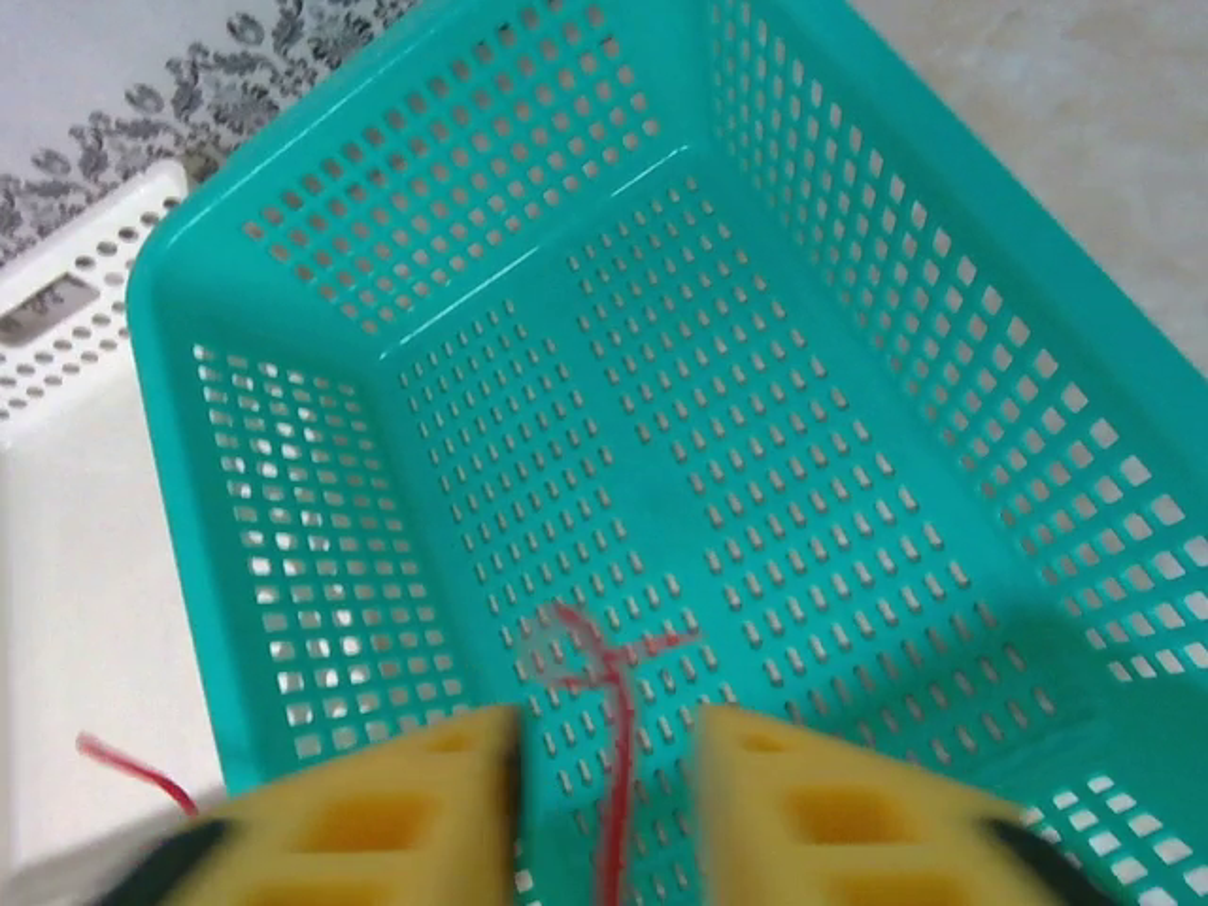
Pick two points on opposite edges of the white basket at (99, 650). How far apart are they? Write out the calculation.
Actual size ≈ 31.9 cm
Edge pixels: (110, 197), (110, 871)
Apparent size = 871 − 197 = 674 px
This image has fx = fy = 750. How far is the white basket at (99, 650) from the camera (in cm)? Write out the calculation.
Depth = focal length × actual size ÷ apparent size = 750 × 31.9 ÷ 674 = 35.5 cm
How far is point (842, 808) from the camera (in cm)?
7.1
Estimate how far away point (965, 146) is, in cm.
18.1
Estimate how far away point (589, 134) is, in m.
0.312
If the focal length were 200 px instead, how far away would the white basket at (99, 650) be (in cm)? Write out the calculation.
Depth = focal length × actual size ÷ apparent size = 200 × 31.9 ÷ 674 = 9.5 cm
